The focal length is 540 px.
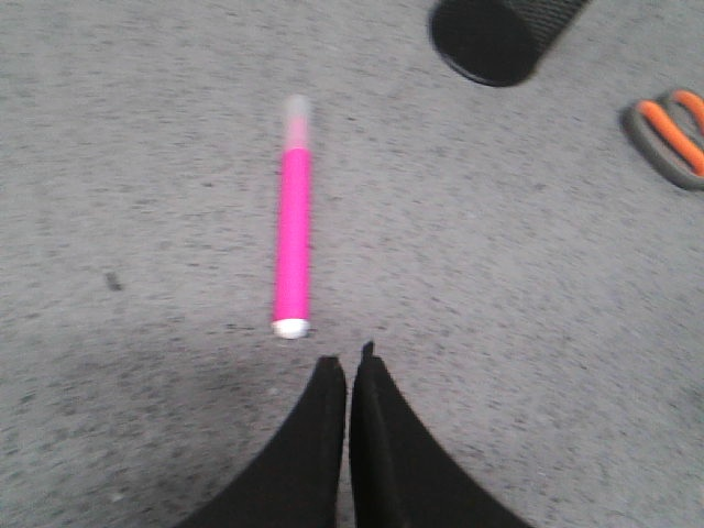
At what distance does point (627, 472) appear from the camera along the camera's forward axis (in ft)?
0.877

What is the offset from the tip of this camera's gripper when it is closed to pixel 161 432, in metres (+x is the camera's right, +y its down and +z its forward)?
(-0.077, 0.044, 0.105)

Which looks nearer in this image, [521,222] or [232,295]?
[232,295]

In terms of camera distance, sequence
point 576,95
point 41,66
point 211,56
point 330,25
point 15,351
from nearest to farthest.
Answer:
point 15,351, point 41,66, point 211,56, point 330,25, point 576,95

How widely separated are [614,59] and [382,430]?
0.401 metres

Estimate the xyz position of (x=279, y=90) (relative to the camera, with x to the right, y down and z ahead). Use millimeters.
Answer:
(-41, -86, 308)

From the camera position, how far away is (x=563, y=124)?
357mm

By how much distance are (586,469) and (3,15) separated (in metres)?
0.370

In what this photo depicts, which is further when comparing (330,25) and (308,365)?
(330,25)

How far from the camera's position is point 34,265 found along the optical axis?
0.235 meters

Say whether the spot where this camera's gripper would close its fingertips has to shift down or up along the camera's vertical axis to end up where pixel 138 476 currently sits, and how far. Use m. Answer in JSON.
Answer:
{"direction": "down", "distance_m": 0.058}

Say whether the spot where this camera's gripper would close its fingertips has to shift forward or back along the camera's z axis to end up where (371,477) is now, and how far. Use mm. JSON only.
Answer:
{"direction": "back", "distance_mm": 31}

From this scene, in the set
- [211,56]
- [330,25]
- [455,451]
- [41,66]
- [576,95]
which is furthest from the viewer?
[576,95]

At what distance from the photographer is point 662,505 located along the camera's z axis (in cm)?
26.5

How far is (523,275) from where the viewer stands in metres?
0.299

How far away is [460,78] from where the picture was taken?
0.349m

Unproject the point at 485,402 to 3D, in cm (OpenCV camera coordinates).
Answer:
(6.4, 7.7, 26.3)

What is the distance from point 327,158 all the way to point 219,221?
0.230 ft

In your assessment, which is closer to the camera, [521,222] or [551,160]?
[521,222]

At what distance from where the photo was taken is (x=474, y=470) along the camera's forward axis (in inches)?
9.78

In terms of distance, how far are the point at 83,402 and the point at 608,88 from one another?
374 millimetres

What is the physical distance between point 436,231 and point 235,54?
0.151 meters

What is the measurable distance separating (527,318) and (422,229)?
7.2cm

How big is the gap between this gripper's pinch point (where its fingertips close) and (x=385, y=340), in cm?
14.8

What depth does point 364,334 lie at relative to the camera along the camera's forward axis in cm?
26.1

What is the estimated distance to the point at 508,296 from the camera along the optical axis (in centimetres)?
29.1

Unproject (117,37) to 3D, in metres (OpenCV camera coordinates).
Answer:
(-0.126, -0.109, 0.294)
